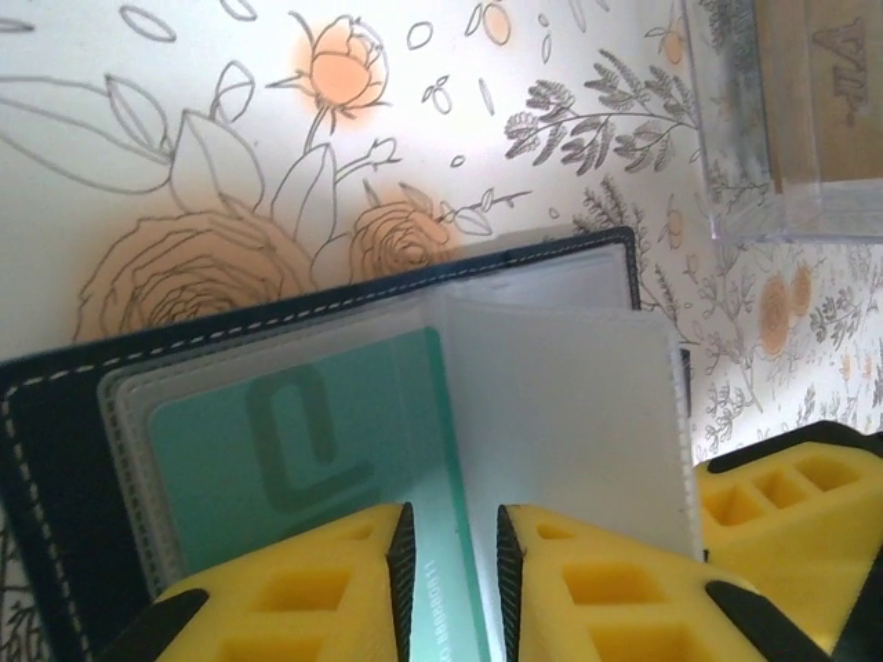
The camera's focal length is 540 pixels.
Which side of the frosted sleeve page @ (566, 414) is the midpoint between the teal credit card @ (235, 469) and the frosted sleeve page @ (566, 414), left or right?
Answer:
left
Turning the camera which way, left or right, would succeed in moving the navy card holder @ (55, 455) toward the centre of the frame?
Answer:
left
If a scanner moves across this frame right to left, which of the teal credit card @ (235, 469) or the frosted sleeve page @ (566, 414) gets scanned earlier?
Answer:
the frosted sleeve page
To centre the navy card holder @ (55, 455) by extending the frame, which side should I extend, right or left?
Answer:
left
